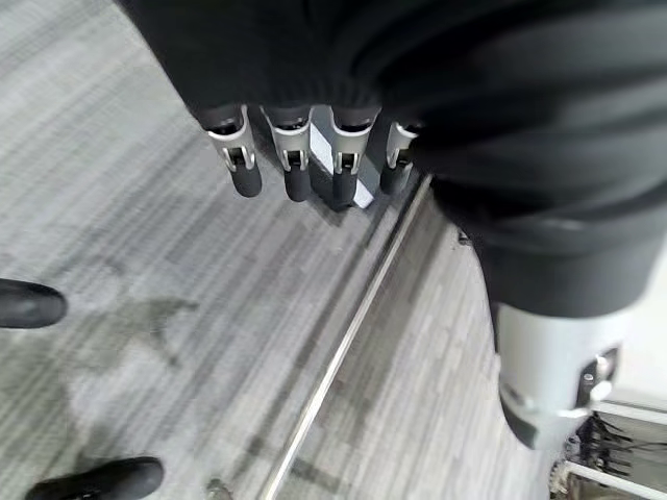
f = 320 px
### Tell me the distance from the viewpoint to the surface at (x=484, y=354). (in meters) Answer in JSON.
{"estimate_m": 1.294}

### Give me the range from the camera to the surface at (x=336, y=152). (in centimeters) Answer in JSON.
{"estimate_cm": 15.2}

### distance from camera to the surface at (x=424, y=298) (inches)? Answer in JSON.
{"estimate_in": 42.7}

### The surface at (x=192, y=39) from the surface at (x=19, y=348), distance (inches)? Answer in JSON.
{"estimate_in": 24.5}

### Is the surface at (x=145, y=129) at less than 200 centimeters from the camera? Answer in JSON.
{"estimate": true}

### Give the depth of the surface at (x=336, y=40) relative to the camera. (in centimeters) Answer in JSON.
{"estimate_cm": 5.6}

